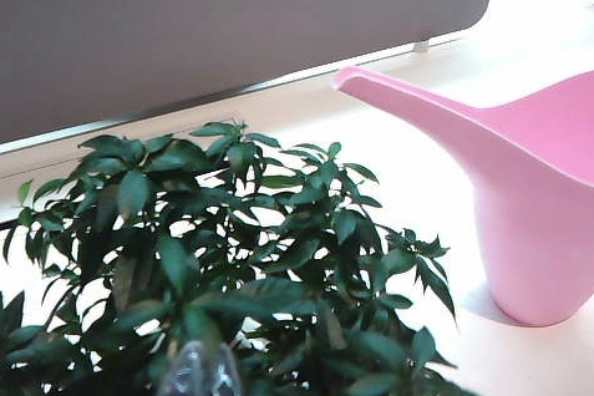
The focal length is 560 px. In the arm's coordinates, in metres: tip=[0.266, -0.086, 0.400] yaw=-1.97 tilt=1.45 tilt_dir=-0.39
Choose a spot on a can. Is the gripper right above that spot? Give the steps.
Can: at (551, 203)
Spot straight below the gripper: below the image
Error right in the image ≈ 0.192 m
Error up in the image ≈ 0.245 m
Image right, in the arm's axes = (cos(yaw), sin(yaw)) = (cos(-1.97), sin(-1.97)) = (-0.389, -0.921)
Image up, in the arm's axes = (-sin(yaw), cos(yaw)) = (0.921, -0.389)
Move = error right × image right + error up × image up = 0.192 × (-0.389, -0.921) + 0.245 × (0.921, -0.389) = (0.151, -0.272) m
Goal = tip + move = (0.266, -0.086) + (0.151, -0.272) = (0.417, -0.358) m
Distance to move = √(0.151² + (-0.272)²) = 0.311 m
Lined up (within 0.02 m)? 0.311 ≥ 0.02, so no
